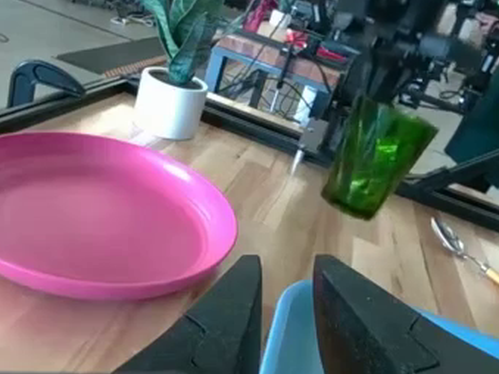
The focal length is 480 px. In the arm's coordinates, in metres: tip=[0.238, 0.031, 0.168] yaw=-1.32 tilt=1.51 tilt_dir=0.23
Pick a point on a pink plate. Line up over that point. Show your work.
Pink plate: pixel (77, 211)
Where the gripper would land: below the image
Offset right in the image ~ -0.125 m
Offset up in the image ~ 0.299 m
Image right, in the arm's axes = (cos(yaw), sin(yaw)) = (cos(-1.32), sin(-1.32)) = (0.248, -0.969)
Image up, in the arm's axes = (-sin(yaw), cos(yaw)) = (0.969, 0.248)
Move = offset right * image right + offset up * image up = -0.125 * (0.248, -0.969) + 0.299 * (0.969, 0.248) = (0.259, 0.195) m
Target = tip + move = (0.238, 0.031) + (0.259, 0.195) = (0.497, 0.226) m
Length of the move = sqrt(0.259**2 + 0.195**2) = 0.324 m
Lined up to begin with (within 0.02 m)? 0.324 >= 0.02, so no
